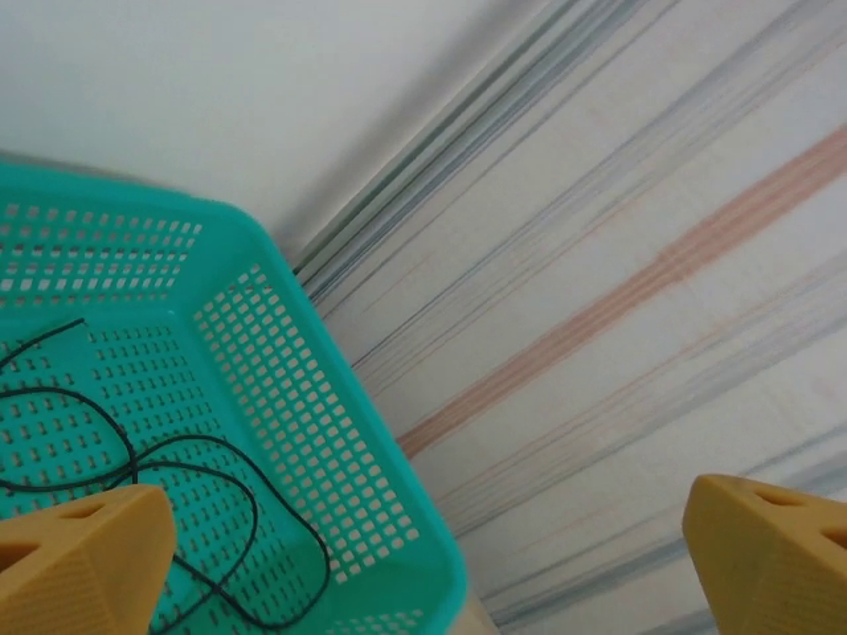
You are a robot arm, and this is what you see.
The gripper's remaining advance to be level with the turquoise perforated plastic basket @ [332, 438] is 24.7 centimeters.
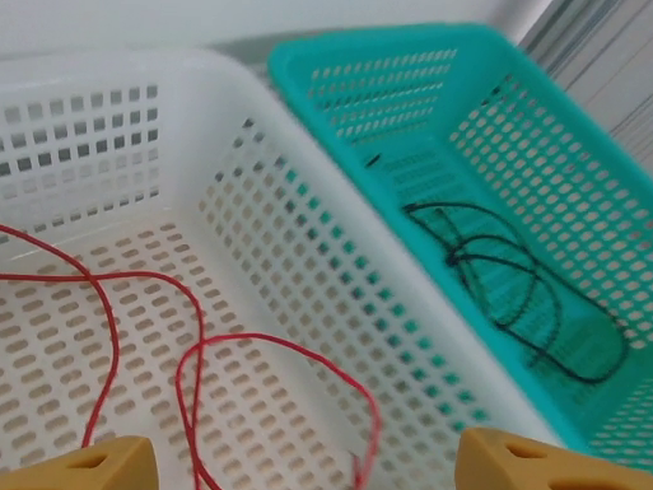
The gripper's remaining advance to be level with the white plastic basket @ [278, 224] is 20.4 centimeters.
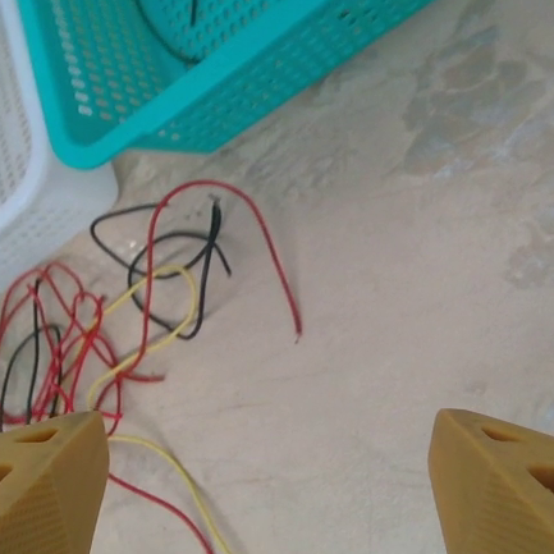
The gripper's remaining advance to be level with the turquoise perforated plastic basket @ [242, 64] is 17.0 centimeters.
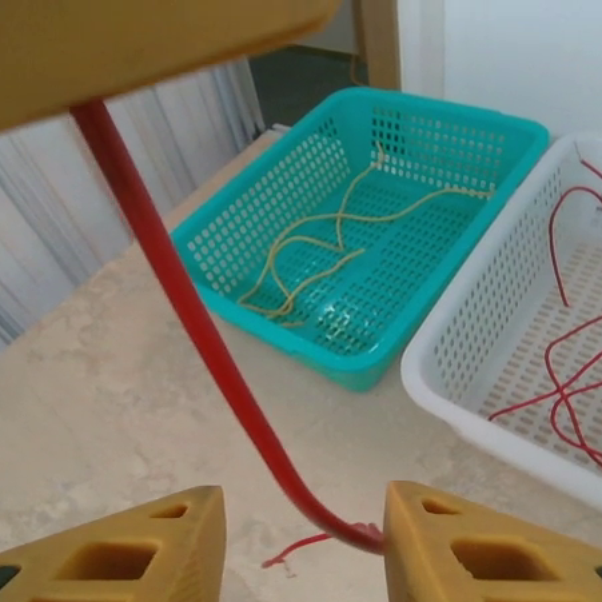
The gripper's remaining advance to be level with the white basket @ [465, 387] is 30.6 centimeters.
